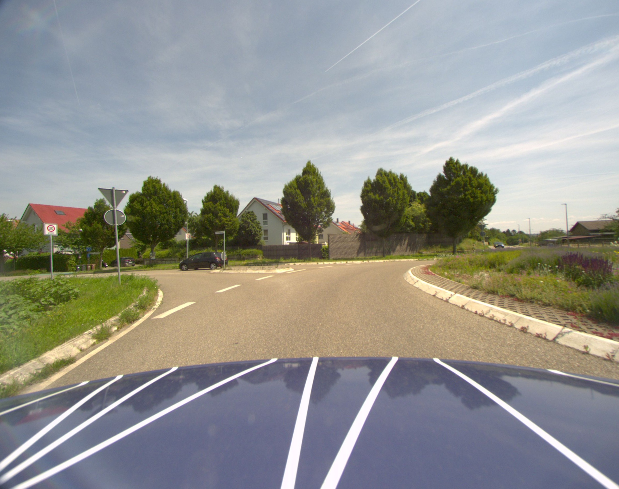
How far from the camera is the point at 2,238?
2815 cm

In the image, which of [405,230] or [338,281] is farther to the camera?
[405,230]

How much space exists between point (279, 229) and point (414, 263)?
81.1ft

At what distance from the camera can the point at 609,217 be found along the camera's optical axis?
46.6 metres

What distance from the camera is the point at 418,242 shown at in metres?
32.5

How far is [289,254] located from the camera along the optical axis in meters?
30.6

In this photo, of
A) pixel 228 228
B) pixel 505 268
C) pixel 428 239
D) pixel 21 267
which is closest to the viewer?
pixel 505 268

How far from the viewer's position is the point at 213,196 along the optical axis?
2426 centimetres

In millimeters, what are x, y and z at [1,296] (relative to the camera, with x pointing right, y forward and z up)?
(-16189, 12899, -2737)

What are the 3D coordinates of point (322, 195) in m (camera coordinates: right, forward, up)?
(1.29, 21.80, 4.56)

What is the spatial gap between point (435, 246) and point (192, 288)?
32776 mm

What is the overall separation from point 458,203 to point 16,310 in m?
30.9

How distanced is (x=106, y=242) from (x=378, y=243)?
32390 millimetres

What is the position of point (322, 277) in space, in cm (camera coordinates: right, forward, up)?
(64, 1128, -157)

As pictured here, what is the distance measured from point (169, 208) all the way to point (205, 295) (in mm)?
20532

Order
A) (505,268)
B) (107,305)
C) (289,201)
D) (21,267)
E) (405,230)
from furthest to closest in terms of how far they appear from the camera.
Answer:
(21,267), (405,230), (289,201), (505,268), (107,305)

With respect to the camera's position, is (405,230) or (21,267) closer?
(405,230)

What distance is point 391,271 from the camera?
40.2ft

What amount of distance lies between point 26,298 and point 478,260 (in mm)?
20450

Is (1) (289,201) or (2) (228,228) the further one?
(2) (228,228)

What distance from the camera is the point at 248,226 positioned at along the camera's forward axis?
3029cm

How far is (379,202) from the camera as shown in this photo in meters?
22.0

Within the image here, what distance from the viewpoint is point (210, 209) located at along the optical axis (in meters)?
24.0
